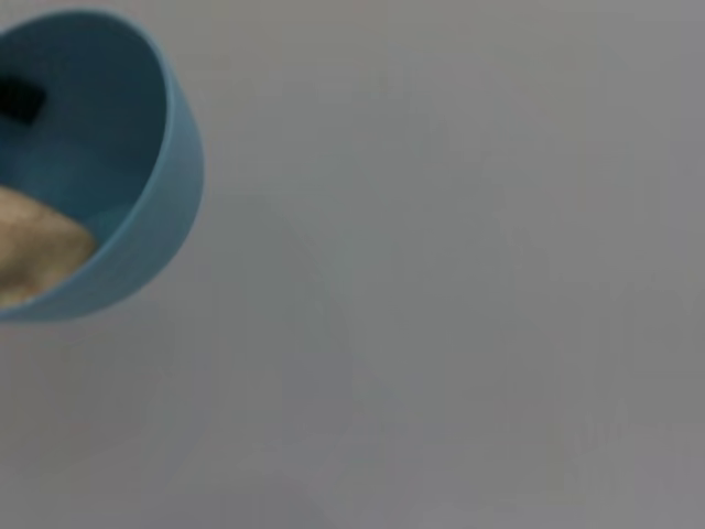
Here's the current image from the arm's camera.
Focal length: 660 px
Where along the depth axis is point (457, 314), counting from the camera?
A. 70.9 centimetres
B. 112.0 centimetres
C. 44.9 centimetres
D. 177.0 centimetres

C

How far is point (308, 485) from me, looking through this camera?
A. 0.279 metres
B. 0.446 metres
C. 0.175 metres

B

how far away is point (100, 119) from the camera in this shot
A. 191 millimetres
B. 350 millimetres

B

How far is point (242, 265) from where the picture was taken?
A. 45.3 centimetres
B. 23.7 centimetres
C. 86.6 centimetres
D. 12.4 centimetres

A

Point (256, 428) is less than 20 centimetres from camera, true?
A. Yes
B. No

B

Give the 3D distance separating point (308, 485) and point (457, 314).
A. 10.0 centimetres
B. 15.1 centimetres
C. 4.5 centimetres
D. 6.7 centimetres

B

